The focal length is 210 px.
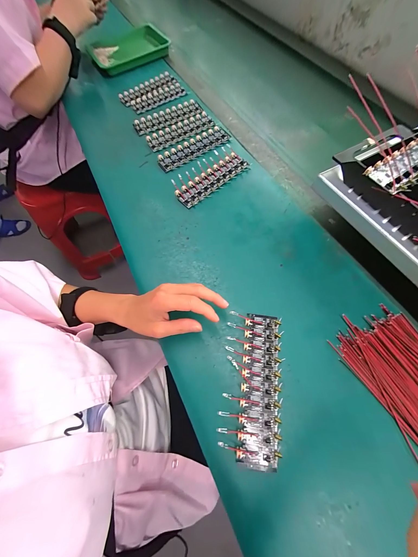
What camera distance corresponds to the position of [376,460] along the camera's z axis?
0.715ft

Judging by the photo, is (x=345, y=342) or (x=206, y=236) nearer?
(x=345, y=342)

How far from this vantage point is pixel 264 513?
0.207m

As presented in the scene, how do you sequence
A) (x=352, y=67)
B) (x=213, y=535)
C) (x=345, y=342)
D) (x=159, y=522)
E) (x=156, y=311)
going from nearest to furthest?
1. (x=156, y=311)
2. (x=345, y=342)
3. (x=159, y=522)
4. (x=213, y=535)
5. (x=352, y=67)

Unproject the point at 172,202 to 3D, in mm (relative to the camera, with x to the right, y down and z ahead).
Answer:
(-67, -141, 380)

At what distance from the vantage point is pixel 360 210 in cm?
27.0

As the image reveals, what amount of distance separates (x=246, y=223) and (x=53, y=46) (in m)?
0.661

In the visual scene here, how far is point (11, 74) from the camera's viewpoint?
16.95 inches

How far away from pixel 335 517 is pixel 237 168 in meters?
0.496

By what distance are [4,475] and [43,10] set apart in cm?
114.6

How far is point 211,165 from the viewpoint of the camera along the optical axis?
402mm

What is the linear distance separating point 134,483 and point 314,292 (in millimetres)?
362

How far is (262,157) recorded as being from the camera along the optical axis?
1.376 feet

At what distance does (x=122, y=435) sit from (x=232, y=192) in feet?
1.388

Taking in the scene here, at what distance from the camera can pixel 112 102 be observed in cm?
53.1

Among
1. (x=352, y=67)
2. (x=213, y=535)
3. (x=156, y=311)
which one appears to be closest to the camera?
(x=156, y=311)

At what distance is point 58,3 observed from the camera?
1.901 feet

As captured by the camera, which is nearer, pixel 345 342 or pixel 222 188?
pixel 345 342

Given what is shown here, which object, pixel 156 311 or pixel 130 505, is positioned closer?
pixel 156 311

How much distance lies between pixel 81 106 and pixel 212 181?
0.467 metres

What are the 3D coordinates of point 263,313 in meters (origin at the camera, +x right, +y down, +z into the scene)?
(0.076, 0.049, 0.283)

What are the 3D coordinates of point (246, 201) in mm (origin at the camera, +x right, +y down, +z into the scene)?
(67, -136, 364)

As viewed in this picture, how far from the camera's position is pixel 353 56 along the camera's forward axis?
590mm
